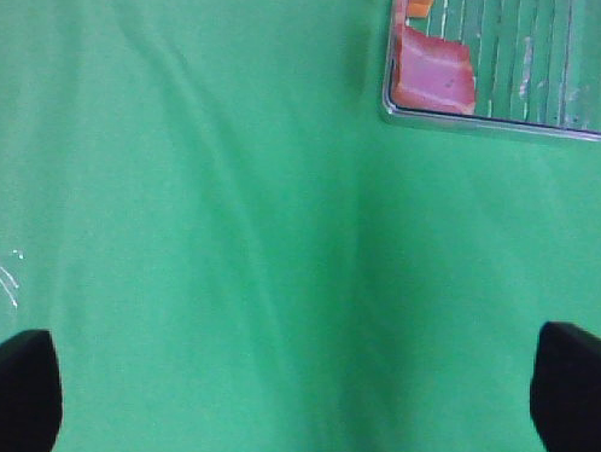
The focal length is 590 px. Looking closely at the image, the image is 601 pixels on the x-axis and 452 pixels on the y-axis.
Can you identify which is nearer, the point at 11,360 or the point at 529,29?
the point at 11,360

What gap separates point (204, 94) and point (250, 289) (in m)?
0.117

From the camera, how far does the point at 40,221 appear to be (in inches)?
13.29

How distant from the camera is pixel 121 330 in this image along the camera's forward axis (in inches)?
13.31

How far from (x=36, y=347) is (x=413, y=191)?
272 mm

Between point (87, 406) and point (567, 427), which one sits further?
point (87, 406)

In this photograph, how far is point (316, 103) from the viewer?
13.86 inches

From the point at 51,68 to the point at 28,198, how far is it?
3.01 inches

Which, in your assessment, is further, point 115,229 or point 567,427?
point 115,229

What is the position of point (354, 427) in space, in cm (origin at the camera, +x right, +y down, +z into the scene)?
(3.1, 11.5, 34.5)

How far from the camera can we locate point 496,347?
35.1cm

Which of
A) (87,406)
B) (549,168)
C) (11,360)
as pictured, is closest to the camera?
(11,360)

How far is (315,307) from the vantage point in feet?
1.134

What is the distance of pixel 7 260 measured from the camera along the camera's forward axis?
33.6 centimetres

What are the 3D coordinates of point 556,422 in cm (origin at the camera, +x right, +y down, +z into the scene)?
(4.8, 3.7, 11.4)

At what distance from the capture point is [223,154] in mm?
346

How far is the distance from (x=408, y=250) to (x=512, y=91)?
0.116 meters

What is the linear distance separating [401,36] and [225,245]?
0.501 feet

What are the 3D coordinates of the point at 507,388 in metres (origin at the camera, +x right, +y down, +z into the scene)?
(0.120, 0.094, 0.351)

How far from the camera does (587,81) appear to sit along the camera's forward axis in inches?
14.31

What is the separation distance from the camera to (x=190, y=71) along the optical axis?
348 millimetres

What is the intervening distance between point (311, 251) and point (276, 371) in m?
0.071

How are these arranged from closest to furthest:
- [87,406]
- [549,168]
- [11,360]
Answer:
1. [11,360]
2. [87,406]
3. [549,168]
